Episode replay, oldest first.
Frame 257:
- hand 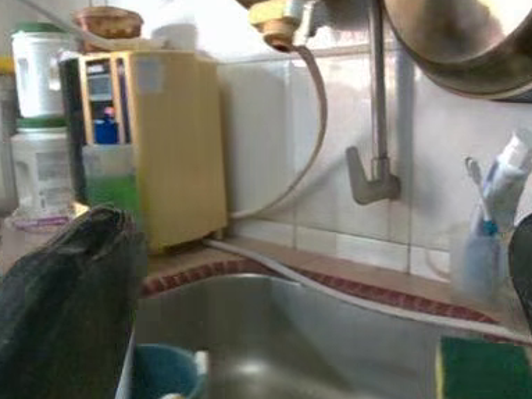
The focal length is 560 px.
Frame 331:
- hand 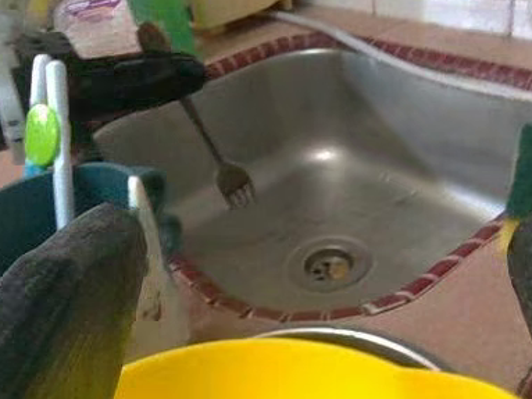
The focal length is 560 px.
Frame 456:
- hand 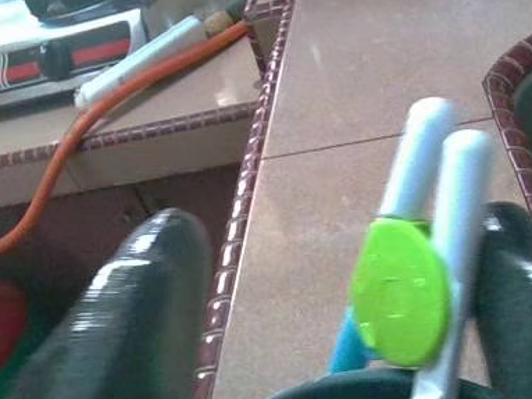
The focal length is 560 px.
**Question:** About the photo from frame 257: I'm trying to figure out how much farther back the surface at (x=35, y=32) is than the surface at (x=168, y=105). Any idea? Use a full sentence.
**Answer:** Taking the surface at (x=168, y=105) as the reference, the surface at (x=35, y=32) is farther away by 16.6 cm.

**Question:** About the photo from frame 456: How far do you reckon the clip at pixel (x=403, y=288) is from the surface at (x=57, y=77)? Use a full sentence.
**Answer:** The real-world distance between the clip at pixel (x=403, y=288) and the surface at (x=57, y=77) is approximately 74.4 cm.

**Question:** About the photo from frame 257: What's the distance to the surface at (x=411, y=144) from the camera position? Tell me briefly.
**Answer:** The camera depth at the surface at (x=411, y=144) is 66.7 cm.

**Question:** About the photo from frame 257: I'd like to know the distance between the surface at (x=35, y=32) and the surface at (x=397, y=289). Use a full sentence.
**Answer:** The 3D distance between the surface at (x=35, y=32) and the surface at (x=397, y=289) comes to 72.4 cm.

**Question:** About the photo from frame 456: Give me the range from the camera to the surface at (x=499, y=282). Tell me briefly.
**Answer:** The depth of the surface at (x=499, y=282) is 8.3 cm.

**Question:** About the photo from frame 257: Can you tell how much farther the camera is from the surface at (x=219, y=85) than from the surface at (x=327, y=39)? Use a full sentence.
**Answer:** Along the optical axis, the surface at (x=219, y=85) is offset behind the surface at (x=327, y=39) by 15.9 cm.

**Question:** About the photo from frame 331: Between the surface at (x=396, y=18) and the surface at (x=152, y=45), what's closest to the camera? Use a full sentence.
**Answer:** Of the surface at (x=396, y=18) and the surface at (x=152, y=45), the shallower in depth is the surface at (x=152, y=45).

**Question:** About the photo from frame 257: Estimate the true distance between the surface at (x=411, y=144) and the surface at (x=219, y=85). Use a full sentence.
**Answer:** The distance from the surface at (x=411, y=144) to the surface at (x=219, y=85) is 35.2 cm.

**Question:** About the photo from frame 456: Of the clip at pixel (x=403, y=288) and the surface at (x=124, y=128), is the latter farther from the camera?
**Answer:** yes

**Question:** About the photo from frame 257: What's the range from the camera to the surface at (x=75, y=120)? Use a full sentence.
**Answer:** Looking through the camera, the surface at (x=75, y=120) is about 87.4 cm away.

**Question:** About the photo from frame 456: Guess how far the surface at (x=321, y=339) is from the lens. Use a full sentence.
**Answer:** Along the camera's viewing axis, the surface at (x=321, y=339) is 22.8 cm out.

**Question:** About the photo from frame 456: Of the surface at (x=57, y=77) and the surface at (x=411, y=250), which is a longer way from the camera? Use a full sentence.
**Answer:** Between the surface at (x=57, y=77) and the surface at (x=411, y=250), the one lying at greater depth is the surface at (x=57, y=77).

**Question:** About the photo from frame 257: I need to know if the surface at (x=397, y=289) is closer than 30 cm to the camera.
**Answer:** no

